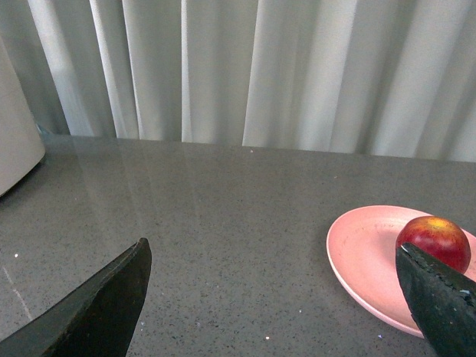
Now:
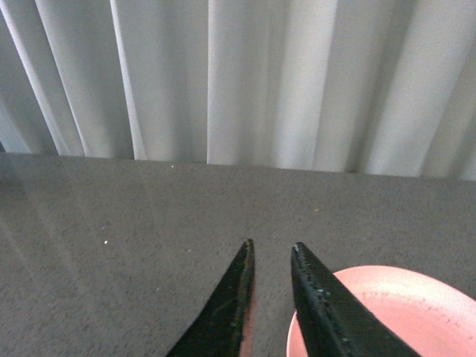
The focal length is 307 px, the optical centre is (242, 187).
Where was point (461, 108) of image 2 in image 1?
[446, 101]
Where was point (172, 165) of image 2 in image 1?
[215, 146]
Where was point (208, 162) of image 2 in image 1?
[243, 145]
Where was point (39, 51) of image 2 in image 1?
[118, 51]
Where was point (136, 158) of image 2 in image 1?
[183, 141]
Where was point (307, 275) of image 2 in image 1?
on the gripper
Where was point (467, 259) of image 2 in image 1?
[451, 209]
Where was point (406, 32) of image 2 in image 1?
[404, 42]
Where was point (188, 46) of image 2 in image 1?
[235, 49]
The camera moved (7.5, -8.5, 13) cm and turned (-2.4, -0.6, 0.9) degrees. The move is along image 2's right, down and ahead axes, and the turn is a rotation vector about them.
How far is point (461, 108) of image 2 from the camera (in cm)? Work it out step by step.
Match in image 1: (446, 101)
Lens distortion: small
Without the rotation = (446, 101) rotated by (2.4, 0.6, -0.9) degrees = (452, 83)
Disparity in y = 83 - 108 = -25 px
Pixels from centre = 83 - 187 = -104 px
Depth = (focal length × move down - pixels from centre × move ahead) / disparity = (307 × (-8.5) - (-104) × 13) / (-25) = (-2609.5 - (-1352)) / (-25) = -1257.5 / (-25) = 50.3 cm
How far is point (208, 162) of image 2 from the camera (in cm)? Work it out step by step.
Match in image 1: (243, 145)
Lens distortion: small
Without the rotation = (243, 145) rotated by (2.4, 0.6, -0.9) degrees = (245, 132)
Disparity in x = 245 - 208 = 37 px
Pixels from centre = 245 - 242 = 3 px
Depth = (focal length × move right - pixels from centre × move ahead) / disparity = (307 × 7.5 - 3 × 13) / 37 = (2302.5 - 39) / 37 = 2263.5 / 37 = 61.2 cm
